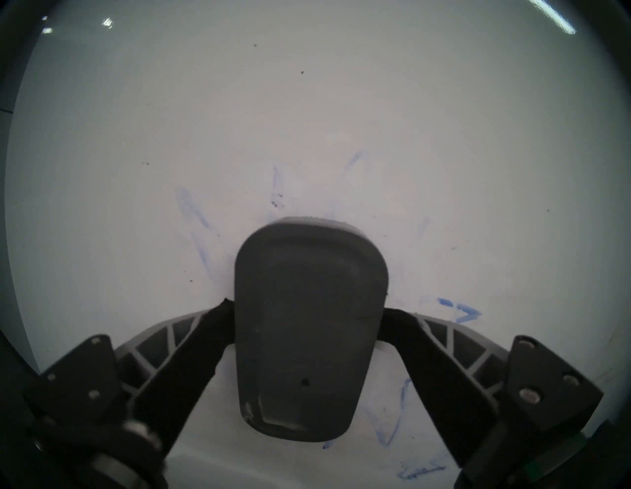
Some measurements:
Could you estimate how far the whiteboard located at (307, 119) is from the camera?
~90 millimeters.
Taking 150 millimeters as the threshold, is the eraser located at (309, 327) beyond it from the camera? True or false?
False.
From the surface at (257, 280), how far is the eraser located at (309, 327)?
~28 millimeters.
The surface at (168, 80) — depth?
~87 millimeters.
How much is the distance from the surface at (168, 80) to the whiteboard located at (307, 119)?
~62 millimeters.
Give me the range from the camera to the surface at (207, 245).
~110 millimeters.
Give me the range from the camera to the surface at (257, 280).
~88 millimeters.
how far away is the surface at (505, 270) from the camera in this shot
~103 millimeters.
